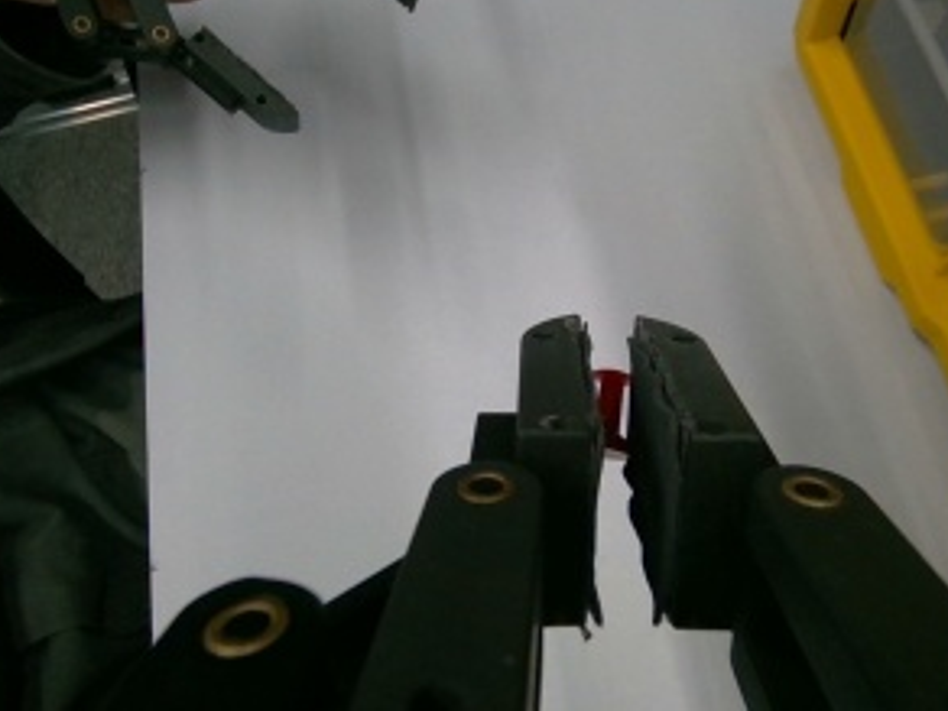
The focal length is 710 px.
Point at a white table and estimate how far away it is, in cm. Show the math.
Location: (498, 176)
Opposite edges: (147, 281), (874, 273)
Size in pixels = sqrt((874 - 147)^2 + (281 - 273)^2) = 727 px
Actual size: about 33.5 cm
Distance from the camera = focal length * actual size / size in pixels = 710 * 33.5 / 727 = 32.7 cm
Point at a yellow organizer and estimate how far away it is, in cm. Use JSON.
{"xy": [920, 274], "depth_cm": 27.7}
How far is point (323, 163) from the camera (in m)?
0.357
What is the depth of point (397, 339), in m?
0.318
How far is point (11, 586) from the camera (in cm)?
35.6
